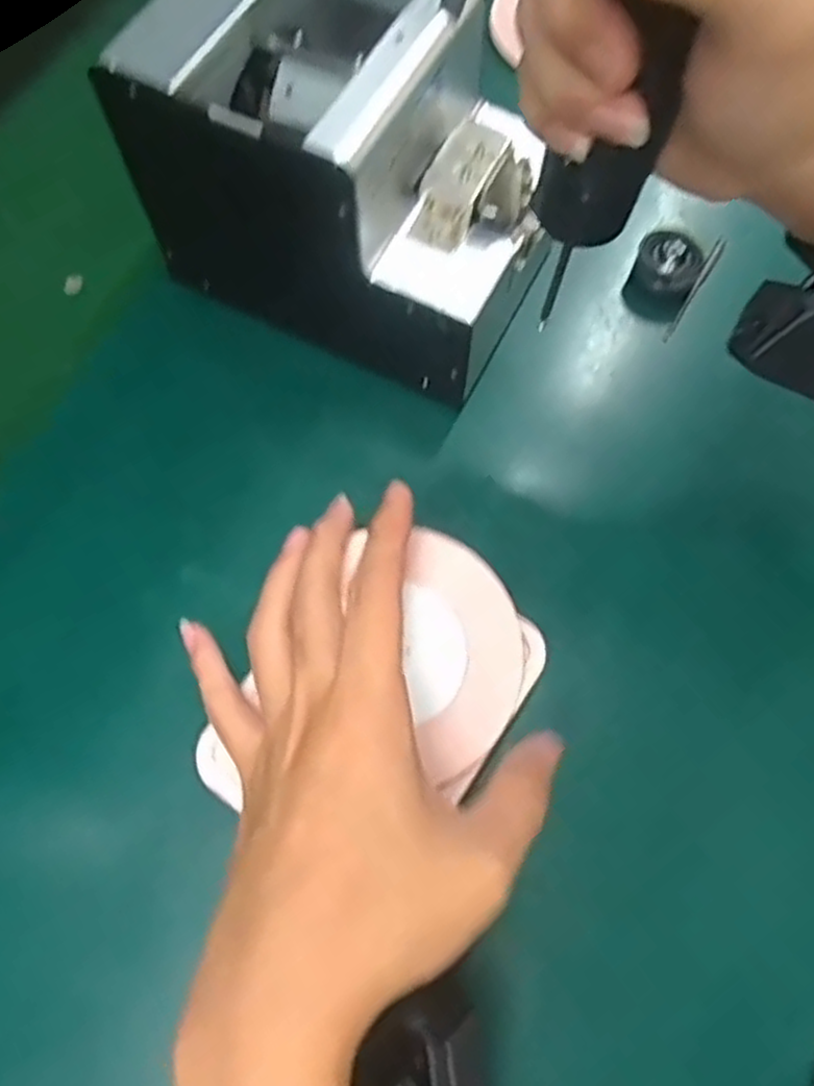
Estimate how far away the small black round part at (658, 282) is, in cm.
45.2
